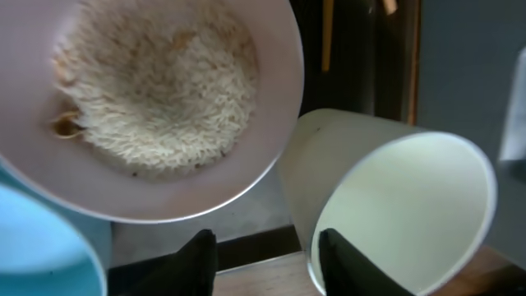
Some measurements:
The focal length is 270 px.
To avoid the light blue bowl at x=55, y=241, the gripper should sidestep right.
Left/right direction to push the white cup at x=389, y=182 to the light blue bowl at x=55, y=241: left.
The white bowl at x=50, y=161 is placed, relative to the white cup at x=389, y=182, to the left in this shot.
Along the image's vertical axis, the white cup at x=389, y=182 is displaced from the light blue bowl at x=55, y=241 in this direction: up.
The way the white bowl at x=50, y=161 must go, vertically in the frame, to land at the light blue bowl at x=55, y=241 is down.
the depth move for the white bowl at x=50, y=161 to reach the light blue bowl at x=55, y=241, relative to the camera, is farther
